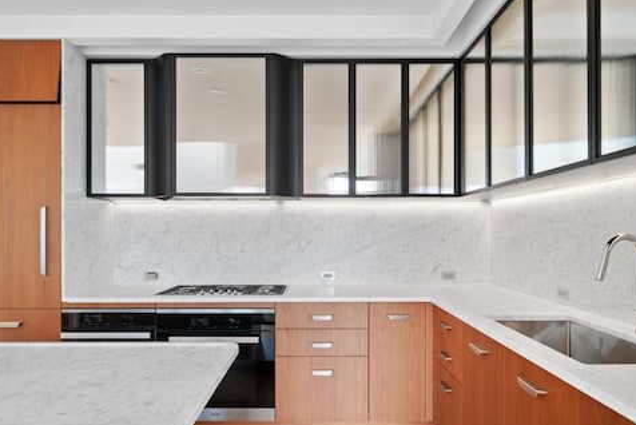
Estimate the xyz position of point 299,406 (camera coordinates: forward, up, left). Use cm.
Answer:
(274, -121, 11)

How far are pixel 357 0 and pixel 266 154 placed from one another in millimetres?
1073

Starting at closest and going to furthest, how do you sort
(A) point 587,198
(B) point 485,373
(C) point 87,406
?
1. (C) point 87,406
2. (B) point 485,373
3. (A) point 587,198

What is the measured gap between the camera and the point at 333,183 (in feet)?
10.1

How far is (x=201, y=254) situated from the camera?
11.1ft

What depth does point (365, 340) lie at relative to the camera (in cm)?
276

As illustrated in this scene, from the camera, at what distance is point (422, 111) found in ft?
10.0

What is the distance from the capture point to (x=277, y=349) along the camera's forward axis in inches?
109

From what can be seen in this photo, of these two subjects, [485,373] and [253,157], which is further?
[253,157]

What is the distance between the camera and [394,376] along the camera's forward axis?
2.74 metres

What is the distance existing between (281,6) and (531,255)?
212 centimetres

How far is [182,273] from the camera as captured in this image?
3.40 metres

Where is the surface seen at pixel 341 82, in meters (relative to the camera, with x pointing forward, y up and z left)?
(3.09, 0.87, -0.16)

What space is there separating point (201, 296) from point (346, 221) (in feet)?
3.93

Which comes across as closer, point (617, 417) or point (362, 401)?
point (617, 417)

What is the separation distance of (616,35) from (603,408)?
116cm

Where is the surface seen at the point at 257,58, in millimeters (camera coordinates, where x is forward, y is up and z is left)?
(3035, 1007, 395)

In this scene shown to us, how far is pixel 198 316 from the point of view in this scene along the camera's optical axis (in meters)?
2.77

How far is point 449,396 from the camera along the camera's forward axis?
234 centimetres

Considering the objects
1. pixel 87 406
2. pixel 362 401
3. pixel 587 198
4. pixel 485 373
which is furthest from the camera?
pixel 362 401

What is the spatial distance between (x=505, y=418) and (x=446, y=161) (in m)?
1.80

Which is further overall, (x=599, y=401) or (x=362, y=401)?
(x=362, y=401)

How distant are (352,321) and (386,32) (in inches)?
71.3
